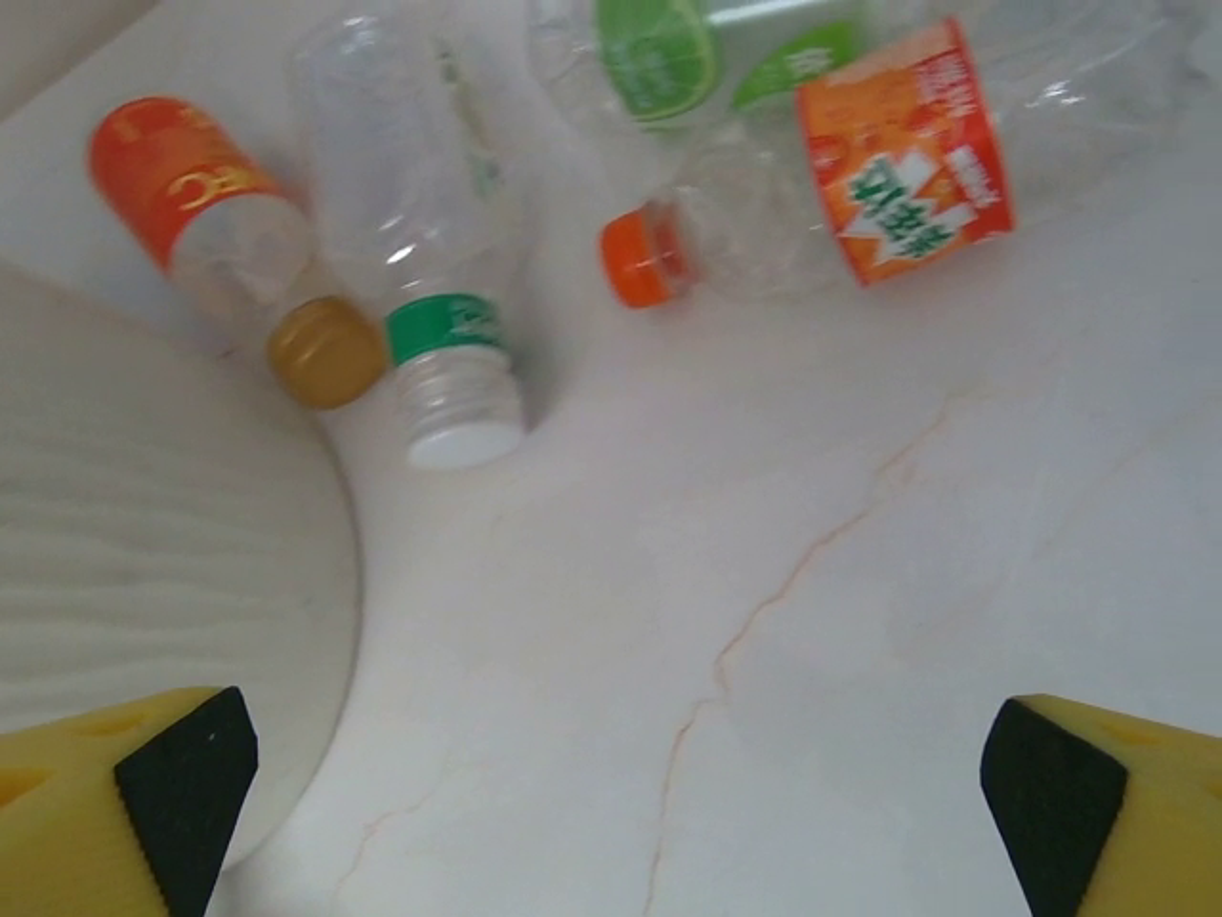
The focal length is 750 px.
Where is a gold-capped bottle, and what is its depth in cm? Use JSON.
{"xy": [212, 201], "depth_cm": 27.5}
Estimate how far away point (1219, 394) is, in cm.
19.1
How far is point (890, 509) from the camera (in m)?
0.217
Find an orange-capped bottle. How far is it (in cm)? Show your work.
Pixel: (841, 180)
Endpoints: (876, 51), (955, 255)
Apparent size = sqrt((955 - 876)**2 + (255 - 51)**2) = 219 px
Actual size ~ 5.7 cm
Distance = focal length * actual size / apparent size = 750 * 5.7 / 219 = 19.5 cm
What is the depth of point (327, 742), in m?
0.273
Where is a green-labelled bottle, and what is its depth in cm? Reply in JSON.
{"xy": [669, 48], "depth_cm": 22.0}
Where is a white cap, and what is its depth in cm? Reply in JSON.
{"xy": [464, 444], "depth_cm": 24.0}
